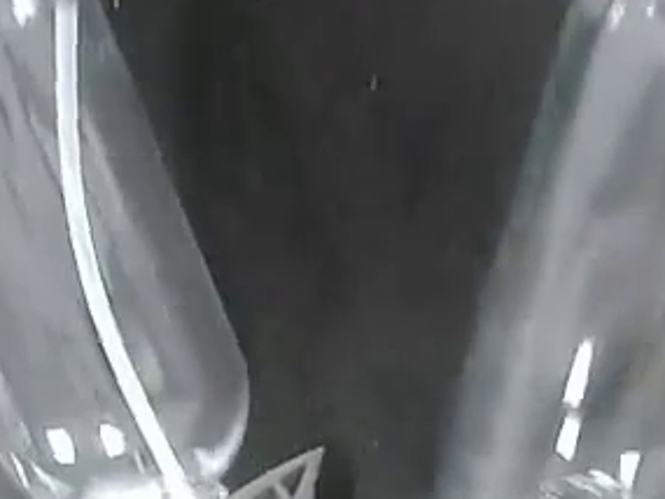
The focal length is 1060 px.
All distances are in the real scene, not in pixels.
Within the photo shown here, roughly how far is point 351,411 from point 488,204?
0.153 ft

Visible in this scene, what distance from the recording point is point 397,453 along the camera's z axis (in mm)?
194

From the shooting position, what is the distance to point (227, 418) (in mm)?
202

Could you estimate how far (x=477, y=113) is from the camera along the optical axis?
185 millimetres

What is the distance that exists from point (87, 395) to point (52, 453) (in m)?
0.01

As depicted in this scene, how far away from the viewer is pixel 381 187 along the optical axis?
0.19 meters

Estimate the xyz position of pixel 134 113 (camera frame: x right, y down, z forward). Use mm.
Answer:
(-37, -25, 206)

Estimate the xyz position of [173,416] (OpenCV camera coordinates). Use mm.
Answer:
(-29, 31, 198)

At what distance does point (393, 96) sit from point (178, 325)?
0.06 meters

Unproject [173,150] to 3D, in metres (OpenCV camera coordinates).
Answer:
(-0.030, -0.018, 0.207)

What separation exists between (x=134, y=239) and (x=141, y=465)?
1.63 inches

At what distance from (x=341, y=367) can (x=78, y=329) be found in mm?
47

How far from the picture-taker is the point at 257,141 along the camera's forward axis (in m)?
0.20

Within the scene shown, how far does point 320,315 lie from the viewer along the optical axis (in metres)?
0.20

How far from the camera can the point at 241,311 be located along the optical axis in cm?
20.4

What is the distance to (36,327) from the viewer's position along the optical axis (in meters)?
0.20

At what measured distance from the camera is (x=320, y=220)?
0.645 ft
